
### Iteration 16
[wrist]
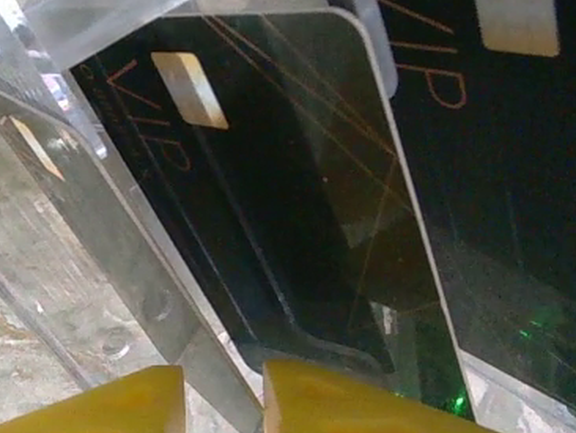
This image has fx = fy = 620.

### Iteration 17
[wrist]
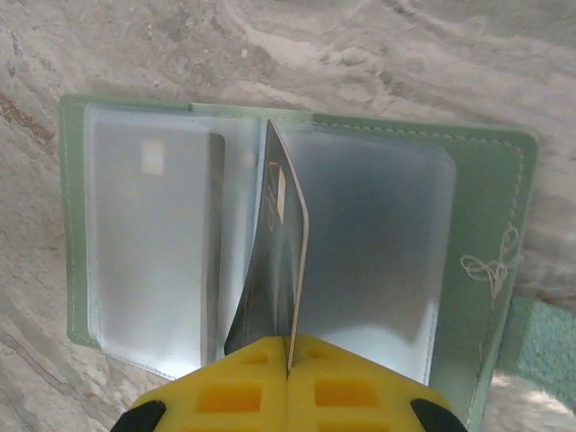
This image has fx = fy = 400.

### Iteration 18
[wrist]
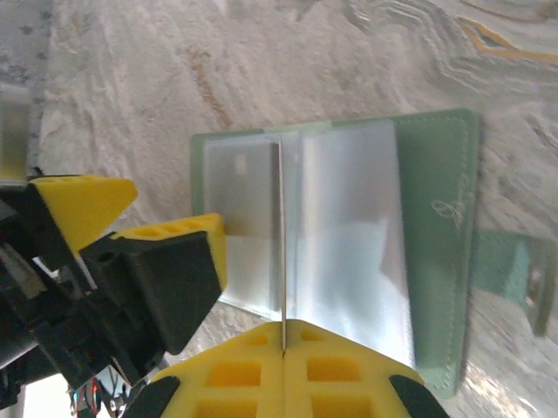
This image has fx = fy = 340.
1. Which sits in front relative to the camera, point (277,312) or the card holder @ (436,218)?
the card holder @ (436,218)
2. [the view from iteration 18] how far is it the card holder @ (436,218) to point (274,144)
0.082 metres
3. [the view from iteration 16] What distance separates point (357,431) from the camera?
0.076 metres
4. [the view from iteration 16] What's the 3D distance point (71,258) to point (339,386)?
0.071 metres
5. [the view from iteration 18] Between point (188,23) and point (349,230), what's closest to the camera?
point (349,230)
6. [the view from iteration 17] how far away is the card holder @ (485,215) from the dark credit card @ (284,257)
0.055 metres
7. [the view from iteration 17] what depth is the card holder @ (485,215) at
0.103 metres
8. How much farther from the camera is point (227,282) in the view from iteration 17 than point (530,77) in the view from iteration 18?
0.032 metres
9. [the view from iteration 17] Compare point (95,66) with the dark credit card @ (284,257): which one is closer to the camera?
the dark credit card @ (284,257)
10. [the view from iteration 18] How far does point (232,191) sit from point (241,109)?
0.047 metres
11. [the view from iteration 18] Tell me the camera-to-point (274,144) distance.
0.169 metres
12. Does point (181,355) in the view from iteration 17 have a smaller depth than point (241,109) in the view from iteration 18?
yes
